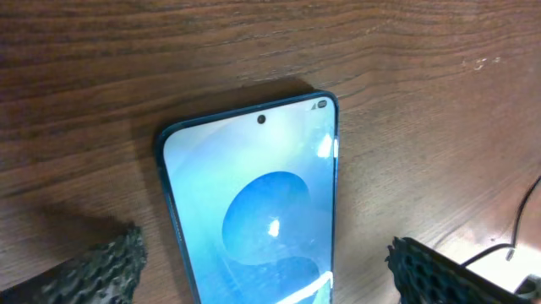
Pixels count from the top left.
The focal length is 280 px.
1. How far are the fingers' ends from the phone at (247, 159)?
Around 3.3 cm.
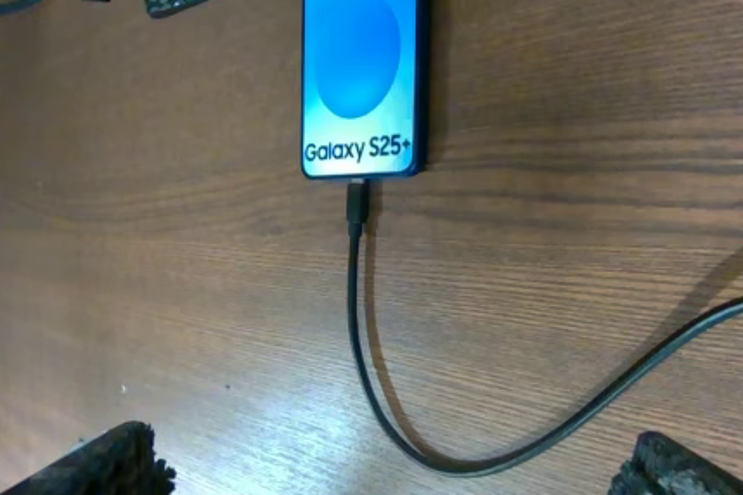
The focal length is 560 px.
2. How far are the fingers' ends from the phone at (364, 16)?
Around 21.6 cm.
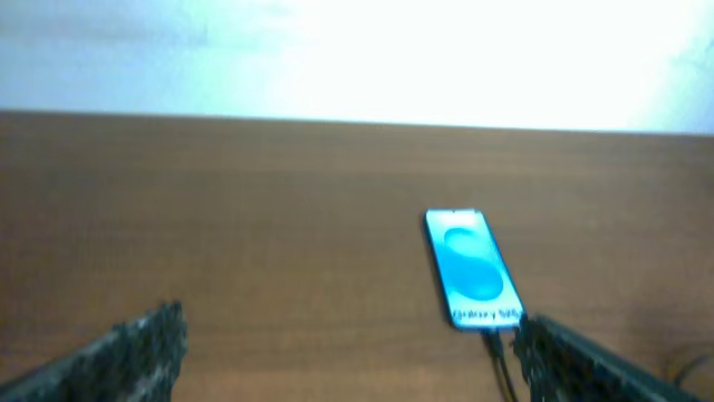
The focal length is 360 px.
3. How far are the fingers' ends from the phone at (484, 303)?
Around 29.1 cm.
